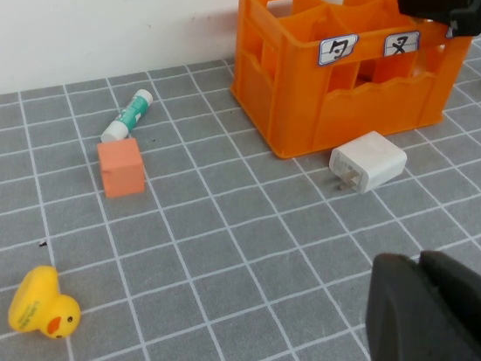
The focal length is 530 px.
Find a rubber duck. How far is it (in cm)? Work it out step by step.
Pixel: (39, 308)
Endpoints: (15, 295), (78, 307)
Size in the image = sqrt((78 - 15)^2 + (307 - 295)^2) = 64 px
Physical size ≈ 4.4 cm
Distance from the camera = focal length * physical size / size in the image = 530 * 4.4 / 64 = 36.4 cm
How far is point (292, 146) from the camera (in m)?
0.53
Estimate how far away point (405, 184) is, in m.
0.52
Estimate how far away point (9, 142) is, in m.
0.54
